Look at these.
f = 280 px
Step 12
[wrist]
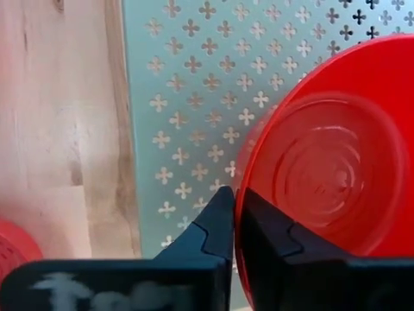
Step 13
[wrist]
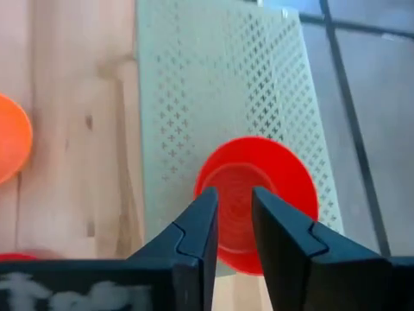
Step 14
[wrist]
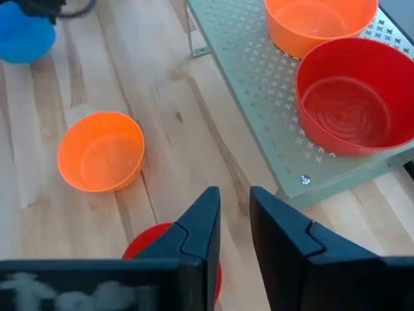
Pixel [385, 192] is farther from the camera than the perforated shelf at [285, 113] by 101 mm.
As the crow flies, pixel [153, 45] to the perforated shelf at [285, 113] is 330 mm.
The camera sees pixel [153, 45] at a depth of 519 mm.
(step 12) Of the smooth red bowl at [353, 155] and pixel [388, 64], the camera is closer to pixel [388, 64].
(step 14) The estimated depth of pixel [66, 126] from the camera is 458 mm.
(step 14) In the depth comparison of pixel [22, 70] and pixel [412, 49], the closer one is pixel [412, 49].
